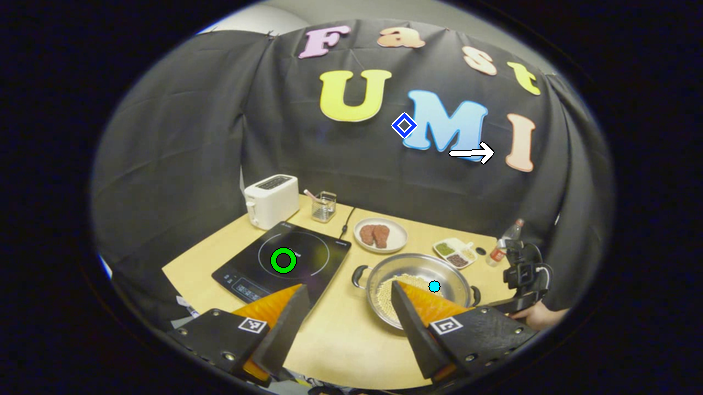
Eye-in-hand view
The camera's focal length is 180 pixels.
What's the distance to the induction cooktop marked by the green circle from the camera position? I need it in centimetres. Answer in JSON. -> {"estimate_cm": 44.6}
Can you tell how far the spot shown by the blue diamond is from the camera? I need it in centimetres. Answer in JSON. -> {"estimate_cm": 67.2}
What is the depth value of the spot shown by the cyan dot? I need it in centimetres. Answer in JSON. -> {"estimate_cm": 42.1}
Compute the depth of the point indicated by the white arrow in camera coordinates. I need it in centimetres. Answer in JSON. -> {"estimate_cm": 59.0}
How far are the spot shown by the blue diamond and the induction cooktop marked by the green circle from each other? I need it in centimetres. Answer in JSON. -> {"estimate_cm": 74.1}
